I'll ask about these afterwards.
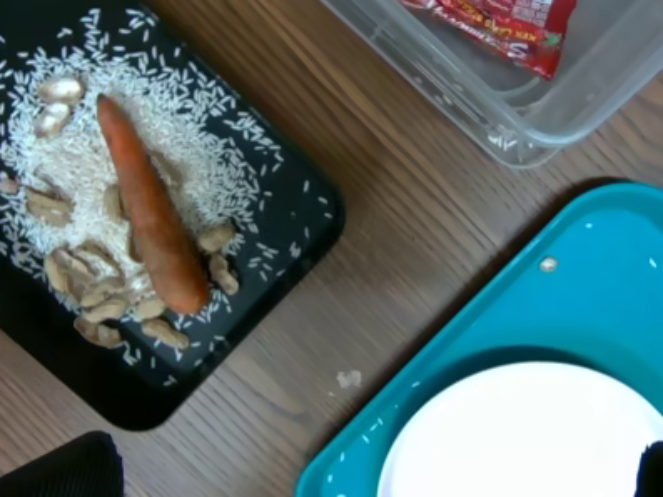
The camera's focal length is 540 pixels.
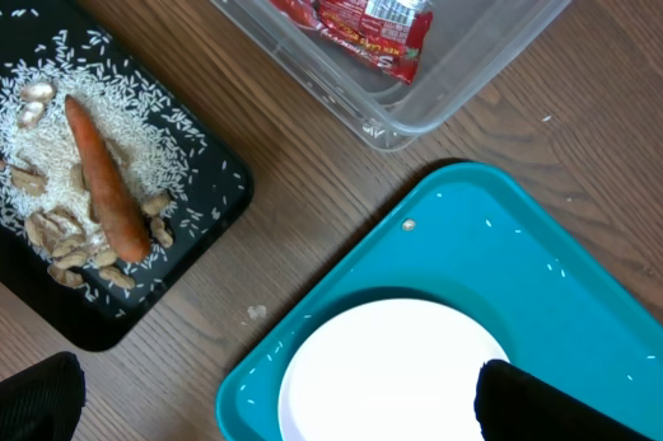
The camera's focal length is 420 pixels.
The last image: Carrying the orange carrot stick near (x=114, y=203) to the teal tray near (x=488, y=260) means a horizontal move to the right in the frame.
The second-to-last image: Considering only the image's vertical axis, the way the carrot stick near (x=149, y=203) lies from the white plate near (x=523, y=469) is up.
